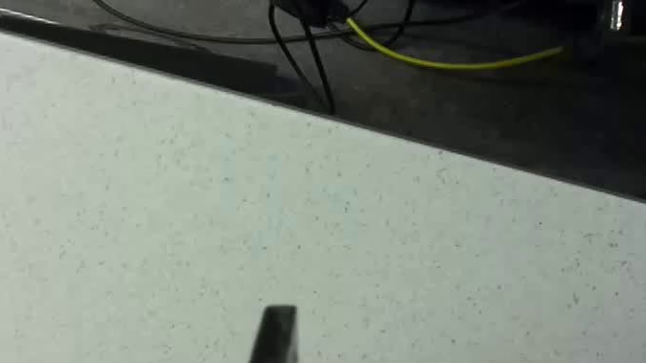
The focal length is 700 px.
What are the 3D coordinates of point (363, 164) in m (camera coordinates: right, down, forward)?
(0.024, -0.010, 0.406)

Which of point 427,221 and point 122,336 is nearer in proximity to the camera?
point 427,221

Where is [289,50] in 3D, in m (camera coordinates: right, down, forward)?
(-0.060, -0.239, 1.318)

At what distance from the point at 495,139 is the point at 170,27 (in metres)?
0.650

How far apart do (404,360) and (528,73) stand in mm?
912

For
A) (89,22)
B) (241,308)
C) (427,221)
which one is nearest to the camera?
(427,221)

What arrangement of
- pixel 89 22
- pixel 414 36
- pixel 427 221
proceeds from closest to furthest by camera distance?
1. pixel 427 221
2. pixel 414 36
3. pixel 89 22

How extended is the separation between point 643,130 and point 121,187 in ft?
3.299

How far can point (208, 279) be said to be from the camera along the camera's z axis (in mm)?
434

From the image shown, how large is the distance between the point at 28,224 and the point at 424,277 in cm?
25.4

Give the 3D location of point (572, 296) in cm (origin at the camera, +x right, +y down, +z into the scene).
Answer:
(14.1, 6.5, 38.9)

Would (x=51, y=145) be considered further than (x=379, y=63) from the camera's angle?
No

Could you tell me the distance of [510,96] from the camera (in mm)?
1230

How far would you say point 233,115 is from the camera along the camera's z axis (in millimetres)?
419

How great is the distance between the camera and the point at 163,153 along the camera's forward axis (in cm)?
43.1

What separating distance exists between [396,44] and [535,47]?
0.239 meters

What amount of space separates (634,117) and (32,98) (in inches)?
40.39

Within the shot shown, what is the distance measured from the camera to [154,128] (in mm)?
430

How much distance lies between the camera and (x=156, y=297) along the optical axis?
443 millimetres

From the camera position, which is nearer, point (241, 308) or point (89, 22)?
point (241, 308)

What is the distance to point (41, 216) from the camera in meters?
0.454

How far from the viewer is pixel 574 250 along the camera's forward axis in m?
0.386

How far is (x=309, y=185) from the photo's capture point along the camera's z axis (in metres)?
0.414
